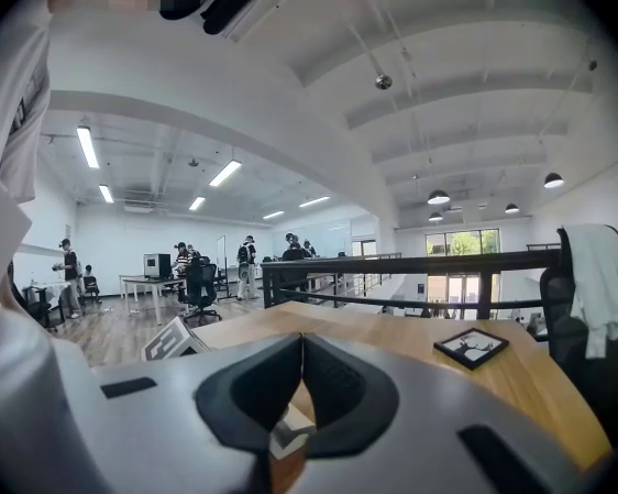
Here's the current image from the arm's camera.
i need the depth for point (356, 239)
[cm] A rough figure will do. About 496cm.
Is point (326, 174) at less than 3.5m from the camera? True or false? True.
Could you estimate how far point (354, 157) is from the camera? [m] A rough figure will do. About 3.03m.
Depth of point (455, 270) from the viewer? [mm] About 623mm.
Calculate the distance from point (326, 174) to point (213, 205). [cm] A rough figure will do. About 414cm.
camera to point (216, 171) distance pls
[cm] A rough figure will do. About 362cm.
